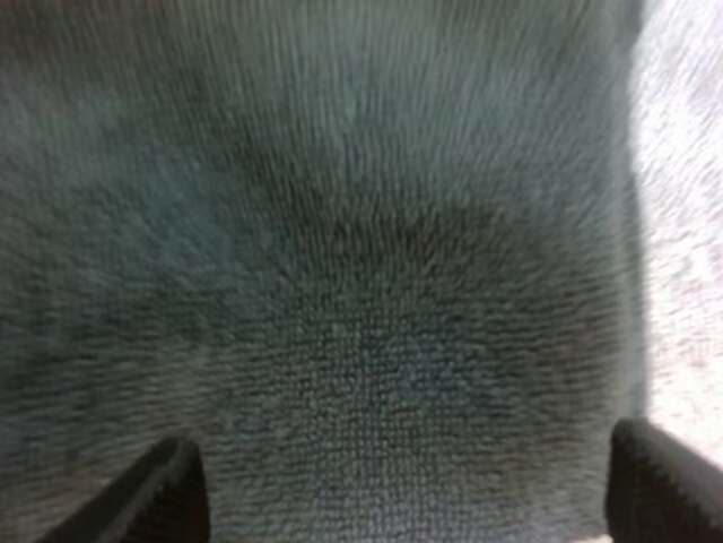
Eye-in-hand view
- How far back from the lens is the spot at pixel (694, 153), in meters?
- 0.169 m or so.
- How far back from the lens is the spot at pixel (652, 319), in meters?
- 0.177 m or so.
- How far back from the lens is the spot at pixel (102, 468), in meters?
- 0.159 m or so.
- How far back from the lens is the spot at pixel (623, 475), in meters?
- 0.085 m or so.
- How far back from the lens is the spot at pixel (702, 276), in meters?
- 0.177 m or so.
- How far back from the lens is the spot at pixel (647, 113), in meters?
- 0.165 m or so.
